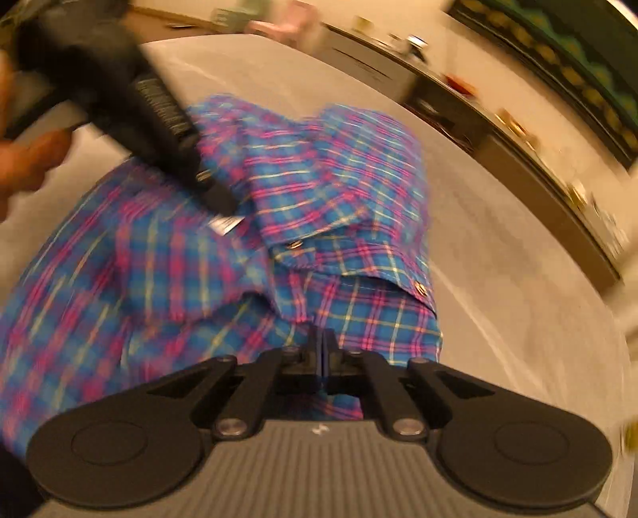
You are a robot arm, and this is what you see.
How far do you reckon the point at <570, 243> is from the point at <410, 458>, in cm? About 163.1 centimetres apart.
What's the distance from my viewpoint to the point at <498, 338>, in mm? It's roughly 209 millimetres from the lens.
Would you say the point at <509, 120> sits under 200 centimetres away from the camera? Yep
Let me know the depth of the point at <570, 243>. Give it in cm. Somewhere near 111.0 centimetres.
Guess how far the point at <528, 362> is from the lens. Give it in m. The depth is 0.205 metres.
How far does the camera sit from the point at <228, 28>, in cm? That's 149.7 centimetres.
